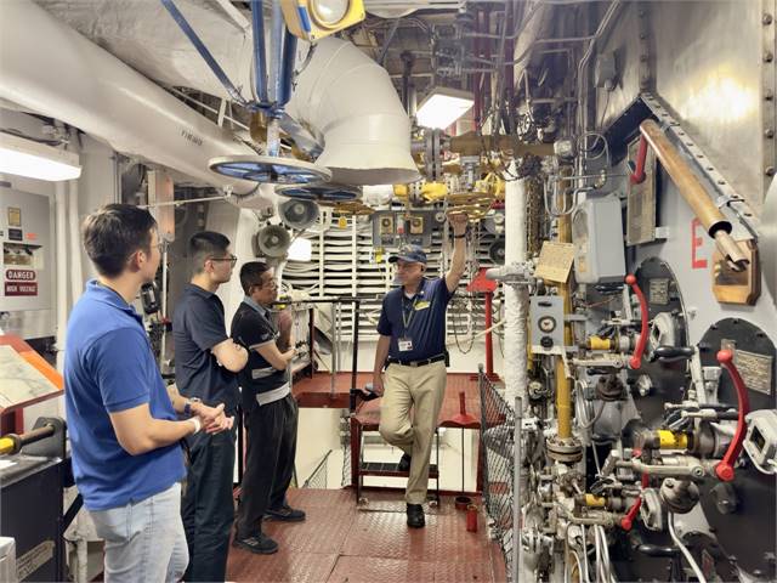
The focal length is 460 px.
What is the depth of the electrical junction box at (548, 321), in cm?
222.5
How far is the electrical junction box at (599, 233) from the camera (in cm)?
195.1
